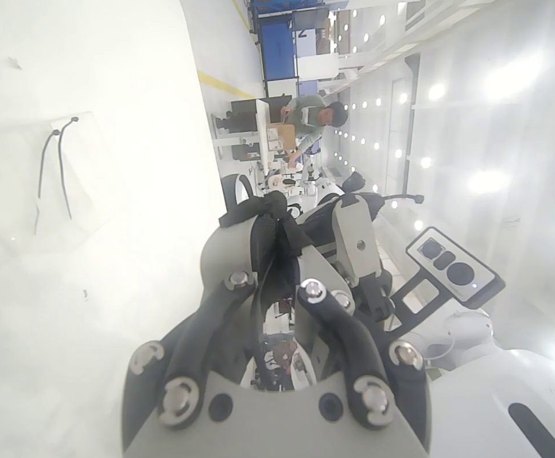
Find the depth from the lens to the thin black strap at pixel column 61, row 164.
~25 cm
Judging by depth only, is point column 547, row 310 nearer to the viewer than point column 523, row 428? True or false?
false
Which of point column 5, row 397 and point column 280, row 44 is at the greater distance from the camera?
point column 280, row 44
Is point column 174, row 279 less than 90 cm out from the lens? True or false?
true
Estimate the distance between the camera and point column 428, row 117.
~497 cm
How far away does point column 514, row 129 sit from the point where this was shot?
~354 cm
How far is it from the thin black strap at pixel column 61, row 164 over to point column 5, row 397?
~19 cm
